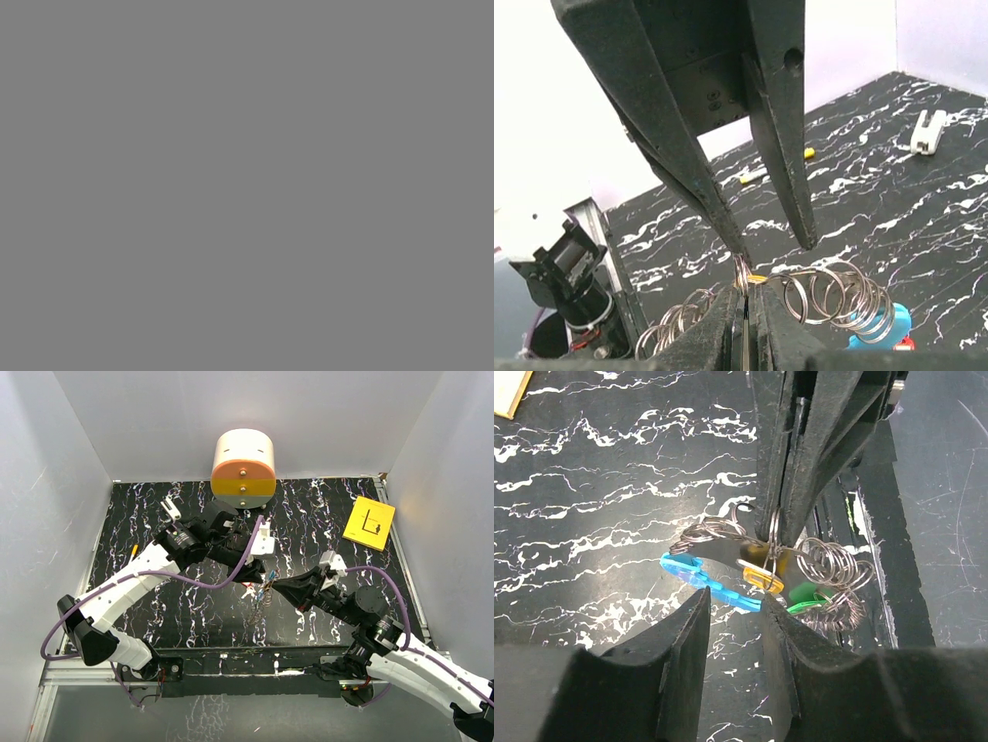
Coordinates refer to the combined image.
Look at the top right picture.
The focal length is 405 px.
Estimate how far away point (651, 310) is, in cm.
54.1
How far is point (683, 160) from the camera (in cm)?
15.1
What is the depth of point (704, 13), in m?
0.141
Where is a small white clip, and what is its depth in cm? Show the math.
Position in the image: (929, 132)
Opposite edges: (915, 127), (940, 136)
Span in pixels = √((940 − 915)² + (136 − 127)²) = 27 px
Real span ≈ 4.2 cm
Distance from the camera = focal length × real span / span in pixels = 405 × 4.2 / 27 = 63.0 cm
